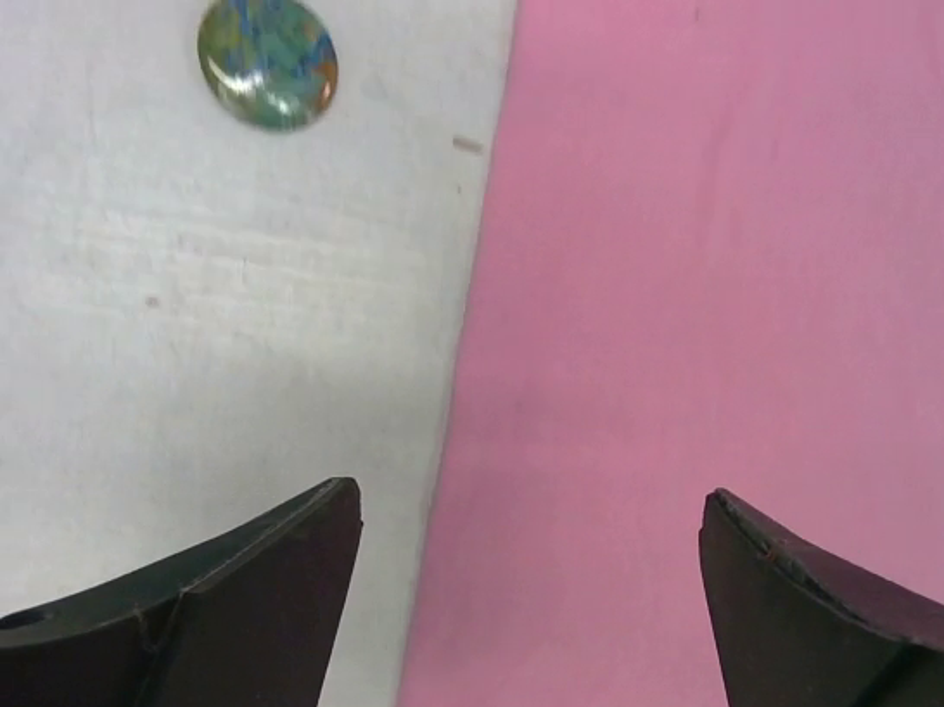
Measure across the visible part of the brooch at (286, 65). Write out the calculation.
Actual size ≈ 4.3 cm
Opposite edges: (201, 65), (338, 65)
Size in pixels = 338 − 201 = 137 px
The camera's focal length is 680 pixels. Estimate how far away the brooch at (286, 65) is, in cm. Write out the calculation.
Depth = focal length × actual size ÷ size in pixels = 680 × 4.3 ÷ 137 = 21.3 cm
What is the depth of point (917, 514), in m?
0.36
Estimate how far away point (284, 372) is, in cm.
23.9
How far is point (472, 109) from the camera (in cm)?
25.2
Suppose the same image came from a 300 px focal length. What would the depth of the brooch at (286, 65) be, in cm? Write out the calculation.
Depth = focal length × actual size ÷ size in pixels = 300 × 4.3 ÷ 137 = 9.4 cm
